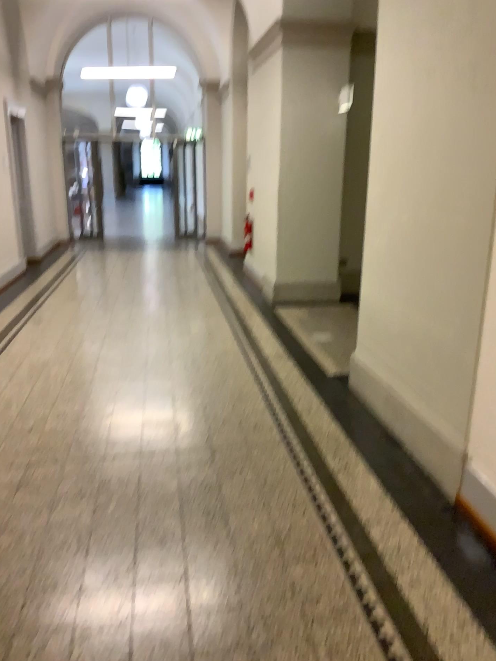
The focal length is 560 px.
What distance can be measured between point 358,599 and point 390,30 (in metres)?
3.04

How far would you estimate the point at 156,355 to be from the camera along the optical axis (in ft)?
15.6

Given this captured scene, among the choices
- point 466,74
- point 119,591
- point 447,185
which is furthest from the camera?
point 447,185

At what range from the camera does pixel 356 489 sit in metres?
2.83

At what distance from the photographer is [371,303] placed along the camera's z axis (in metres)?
3.73

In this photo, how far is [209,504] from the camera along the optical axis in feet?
8.86

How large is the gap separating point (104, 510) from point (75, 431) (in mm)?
897

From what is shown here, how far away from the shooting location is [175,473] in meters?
2.97

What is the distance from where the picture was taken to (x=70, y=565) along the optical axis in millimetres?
2284

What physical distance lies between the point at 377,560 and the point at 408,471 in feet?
2.59

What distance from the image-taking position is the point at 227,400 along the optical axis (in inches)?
153

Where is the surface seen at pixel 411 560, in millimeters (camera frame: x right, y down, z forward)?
(670, 943, 2314)

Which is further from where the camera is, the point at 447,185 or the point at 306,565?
the point at 447,185

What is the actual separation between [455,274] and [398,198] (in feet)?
2.58

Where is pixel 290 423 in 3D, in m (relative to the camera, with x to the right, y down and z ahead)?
(0.27, 0.59, 3.57)

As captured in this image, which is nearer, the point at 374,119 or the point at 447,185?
the point at 447,185

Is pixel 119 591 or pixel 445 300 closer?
pixel 119 591

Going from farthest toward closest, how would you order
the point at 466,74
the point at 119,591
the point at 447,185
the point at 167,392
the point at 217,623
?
the point at 167,392 → the point at 447,185 → the point at 466,74 → the point at 119,591 → the point at 217,623

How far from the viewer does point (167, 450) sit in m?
3.21

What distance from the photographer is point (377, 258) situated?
3601 mm

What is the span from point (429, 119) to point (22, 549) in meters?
2.78

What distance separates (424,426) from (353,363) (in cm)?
116

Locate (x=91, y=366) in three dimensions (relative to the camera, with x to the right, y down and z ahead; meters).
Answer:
(-1.27, 0.29, 4.53)
